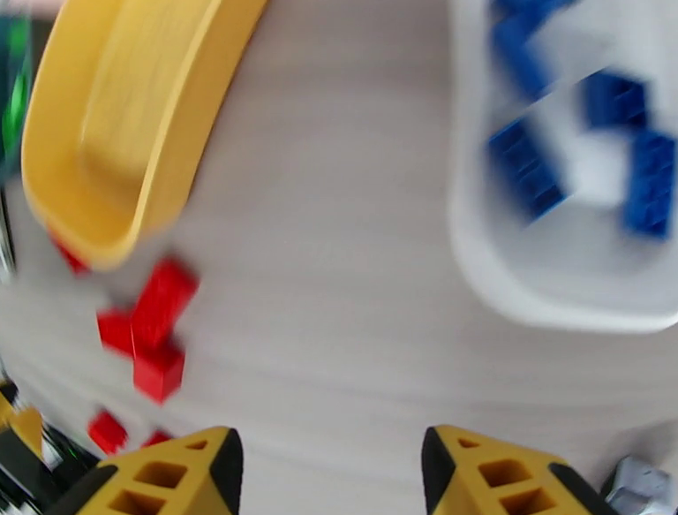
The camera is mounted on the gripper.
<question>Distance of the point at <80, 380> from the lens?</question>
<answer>34.2 cm</answer>
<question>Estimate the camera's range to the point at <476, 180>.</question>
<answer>13.3 cm</answer>
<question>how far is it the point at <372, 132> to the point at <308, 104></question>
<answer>4.1 cm</answer>
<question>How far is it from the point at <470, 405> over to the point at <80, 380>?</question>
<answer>41.8 cm</answer>
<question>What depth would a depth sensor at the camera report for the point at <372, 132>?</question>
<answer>20.1 cm</answer>
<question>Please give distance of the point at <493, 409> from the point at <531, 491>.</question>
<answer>19.0 cm</answer>
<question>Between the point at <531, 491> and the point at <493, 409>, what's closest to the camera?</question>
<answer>The point at <531, 491></answer>
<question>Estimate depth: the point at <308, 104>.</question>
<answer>20.5 cm</answer>
